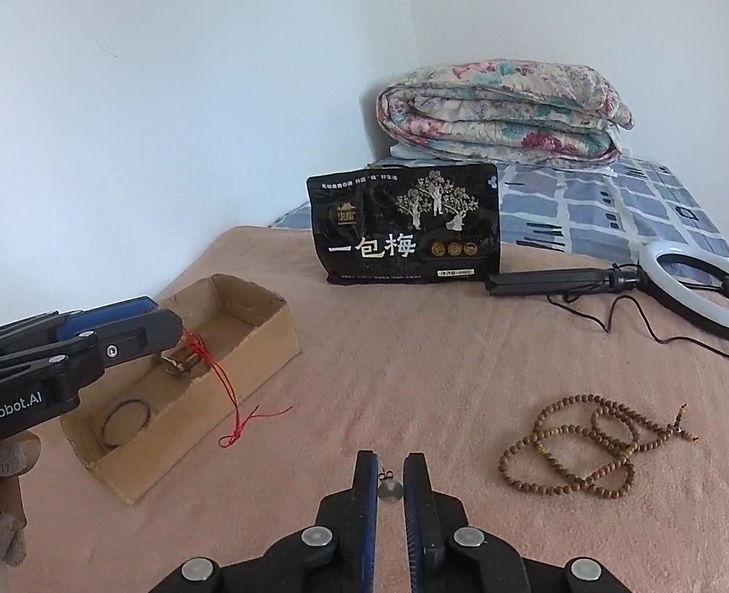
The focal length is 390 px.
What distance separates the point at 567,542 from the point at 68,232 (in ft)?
2.263

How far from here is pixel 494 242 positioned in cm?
44.7

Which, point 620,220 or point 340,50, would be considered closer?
point 620,220

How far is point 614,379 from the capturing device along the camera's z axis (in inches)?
12.14

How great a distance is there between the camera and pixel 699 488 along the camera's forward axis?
0.620 ft

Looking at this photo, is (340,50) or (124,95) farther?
(340,50)

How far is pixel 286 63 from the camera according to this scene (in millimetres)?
792

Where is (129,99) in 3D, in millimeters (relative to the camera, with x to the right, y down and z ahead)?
(-384, -342, 488)

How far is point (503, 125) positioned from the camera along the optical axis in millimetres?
989

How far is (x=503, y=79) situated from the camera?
890mm

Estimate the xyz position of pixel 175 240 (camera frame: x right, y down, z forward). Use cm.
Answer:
(-34.1, -11.1, 63.6)

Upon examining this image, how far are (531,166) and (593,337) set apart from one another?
31.24 inches

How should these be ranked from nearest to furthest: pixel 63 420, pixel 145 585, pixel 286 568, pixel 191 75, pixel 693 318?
pixel 286 568 < pixel 145 585 < pixel 63 420 < pixel 693 318 < pixel 191 75

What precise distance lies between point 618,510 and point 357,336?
0.311 metres

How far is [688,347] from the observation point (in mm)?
322

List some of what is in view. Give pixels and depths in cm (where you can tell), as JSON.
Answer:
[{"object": "small silver earring", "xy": [390, 490]}, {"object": "wooden bead necklace", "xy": [587, 455]}, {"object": "box", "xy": [206, 427], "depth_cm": 32.5}]

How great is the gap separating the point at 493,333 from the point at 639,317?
0.635ft

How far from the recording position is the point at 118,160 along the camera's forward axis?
502 millimetres
